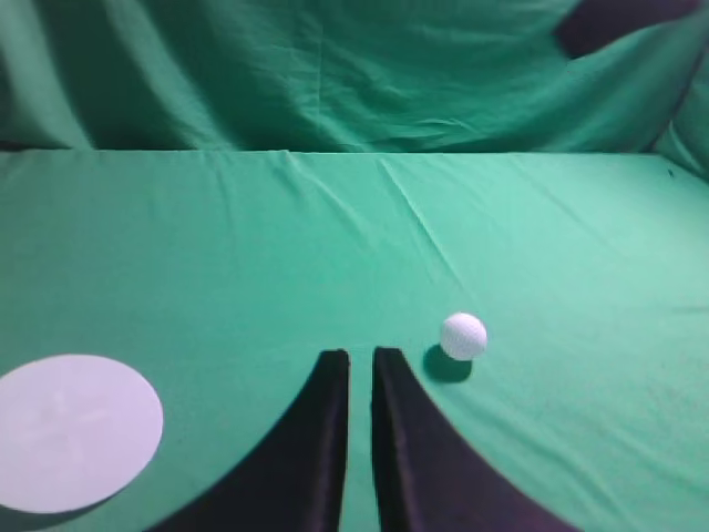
Q1. Please report the distance between the lens and the ball @ (463, 336).
A1. Roughly 45.2 cm.

Q2. Please give distance of the white plate @ (69, 433) from the ball @ (463, 336).
A2. Estimated: 29.5 cm.

Q3. Check: pixel (110, 398) nearer than 70 cm to camera?
A3. yes

Q4. Ranking pixel (103, 121) and the white plate @ (69, 433) by distance from the camera, which comes out farther?
A4. Farther: pixel (103, 121)

